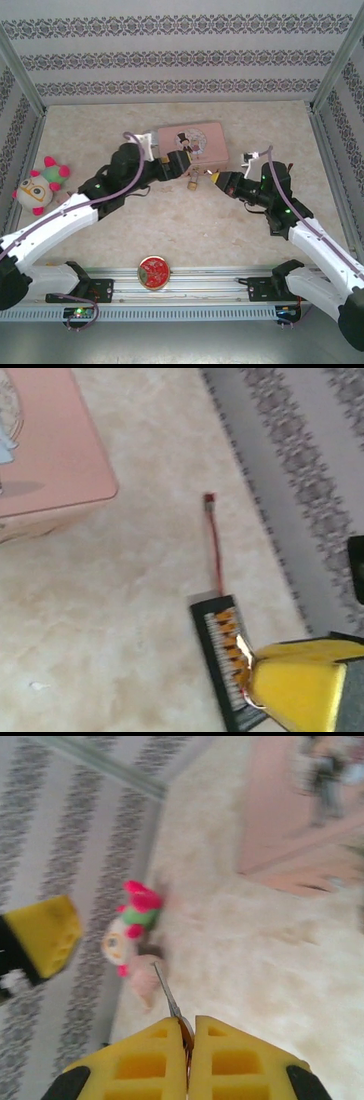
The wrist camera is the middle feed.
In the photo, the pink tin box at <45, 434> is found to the left of the gripper.
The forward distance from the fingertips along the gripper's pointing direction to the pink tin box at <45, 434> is 26 centimeters.
